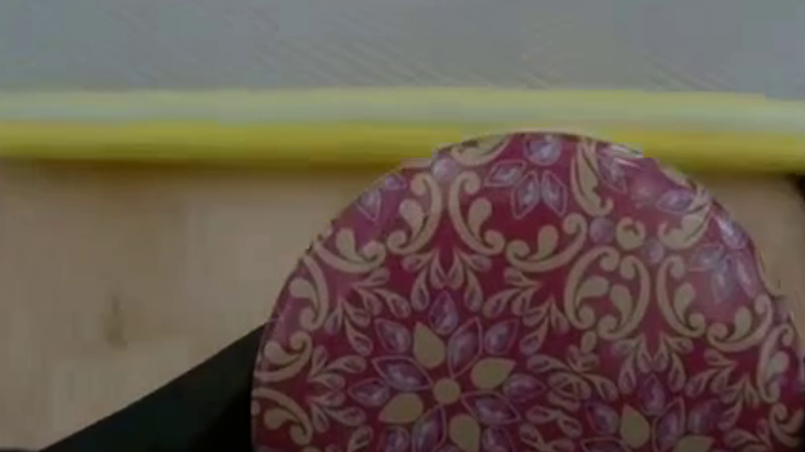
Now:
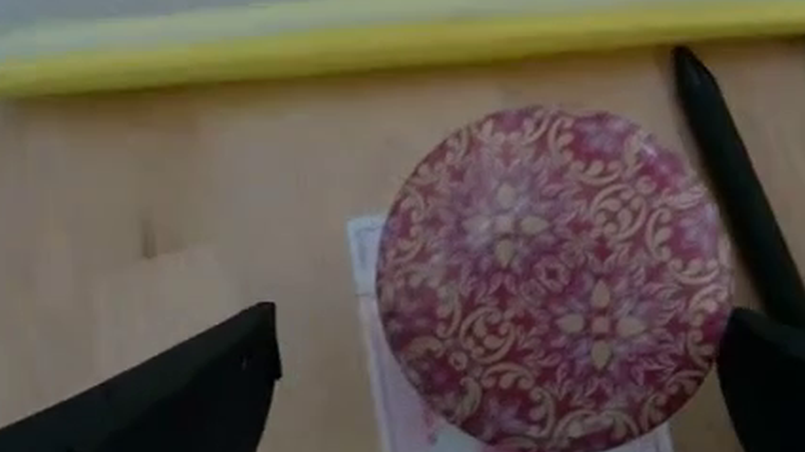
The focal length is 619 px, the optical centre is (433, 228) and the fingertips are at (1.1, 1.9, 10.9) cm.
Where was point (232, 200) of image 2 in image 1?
[208, 293]
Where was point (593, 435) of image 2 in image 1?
out of view
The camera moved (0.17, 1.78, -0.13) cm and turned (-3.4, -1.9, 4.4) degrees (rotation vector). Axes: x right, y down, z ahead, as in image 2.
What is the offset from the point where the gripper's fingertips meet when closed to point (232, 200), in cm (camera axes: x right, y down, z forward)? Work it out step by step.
Match in image 1: (208, 293)
Lens distortion: small
Without the rotation = (208, 293) rotated by (3.4, 1.9, -4.4) degrees = (236, 272)
Parallax in y = 272 − 200 = 72 px
Pixels from centre = 272 − 228 = 44 px
Depth = (focal length × move down − pixels from centre × move ahead) / parallax = (619 × 1.78 − 44 × (-0.13)) / 72 = (1101.82 − (-5.72)) / 72 = 1107.54 / 72 = 15.4 cm
Right of the camera = (x − centre x) × depth / focal length = (232 − 433) × 15.4 / 619 = -5.0 cm
Down from the camera = (y − centre y) × depth / focal length = (200 − 228) × 15.4 / 619 = -0.7 cm
Offset = (right, down, depth) − fingertips = (-5.0, -0.7, 15.4) − (1.1, 1.9, 10.9) = (-6.1, -2.6, 4.5) cm
Between the fingers? no
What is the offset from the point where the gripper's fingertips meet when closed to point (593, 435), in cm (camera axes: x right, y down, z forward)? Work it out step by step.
Match in image 1: out of view, so can't triangulate
Estimated depth ≈ 9.3 cm
Right of the camera = (x − centre x) × depth / focal length = (593 − 433) × 9.3 / 619 = 2.4 cm
Down from the camera = (y − centre y) × depth / focal length = (435 − 228) × 9.3 / 619 = 3.1 cm
Offset = (right, down, depth) − fingertips = (2.4, 3.1, 9.3) − (1.1, 1.9, 10.9) = (1.3, 1.2, -1.6) cm
Between the fingers? yes
